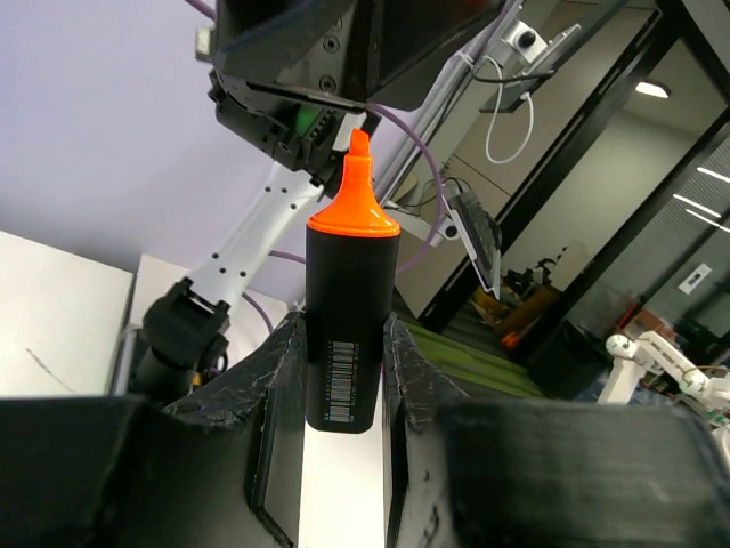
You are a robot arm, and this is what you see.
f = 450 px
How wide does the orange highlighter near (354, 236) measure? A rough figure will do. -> 3 centimetres wide.
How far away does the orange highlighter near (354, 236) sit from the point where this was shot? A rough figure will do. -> Estimated at 13 centimetres.
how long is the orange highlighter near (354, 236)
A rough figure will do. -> Best guess, 10 centimetres.
